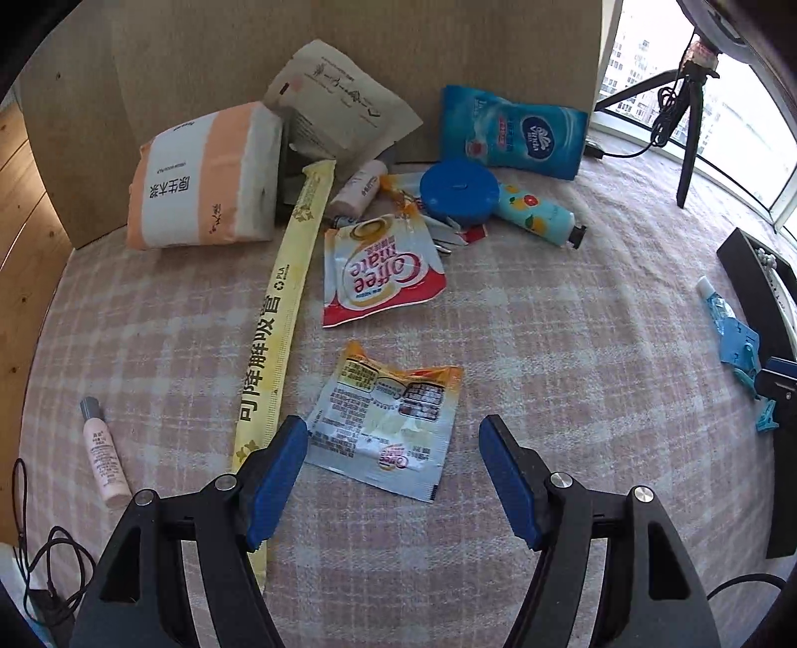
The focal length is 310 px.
1. Which one is deeper in the image, the blue round lid or the orange tissue pack at (204, 180)?
The blue round lid.
2. between the crumpled yellow sachet at (386, 428) and the blue Vinda pack at (513, 132) which is further from camera
The blue Vinda pack.
3. How wide does the crumpled yellow sachet at (386, 428) measure? Roughly is fine.
6 cm.
4. For a 10 cm opening, is the Coffee-mate sachet at (378, 271) narrow enough?
Yes.
5. Guess how far the hand-cream tube is from the lens. Roughly is fine.
16 cm.
